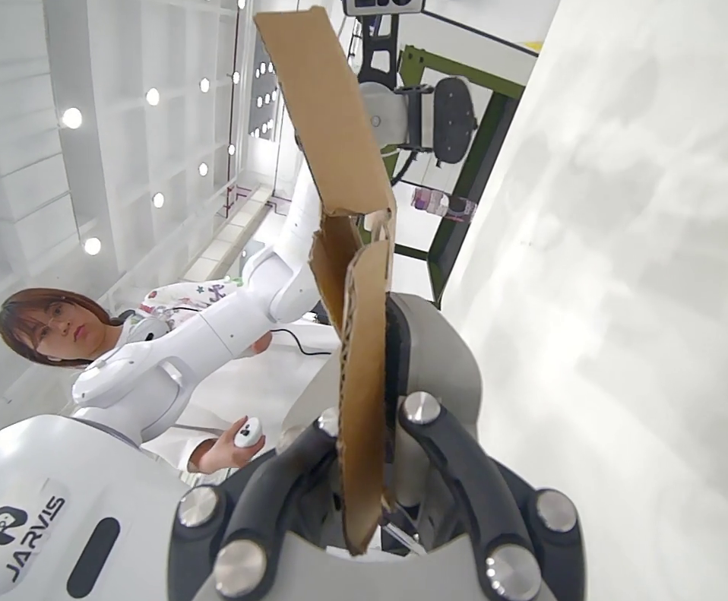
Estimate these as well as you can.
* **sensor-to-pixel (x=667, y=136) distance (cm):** 25
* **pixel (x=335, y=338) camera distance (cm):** 94
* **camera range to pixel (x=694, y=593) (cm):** 16
